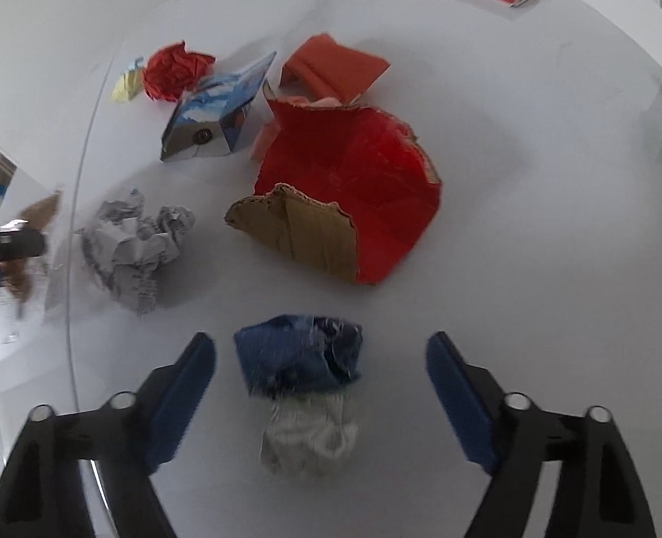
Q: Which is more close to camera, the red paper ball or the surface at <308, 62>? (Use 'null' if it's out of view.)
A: the surface at <308, 62>
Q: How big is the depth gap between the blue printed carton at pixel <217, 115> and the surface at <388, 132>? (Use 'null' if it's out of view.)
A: about 3.9cm
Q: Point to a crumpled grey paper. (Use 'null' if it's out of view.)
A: <135, 244>
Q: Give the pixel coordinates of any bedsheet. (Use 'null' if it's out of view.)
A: null
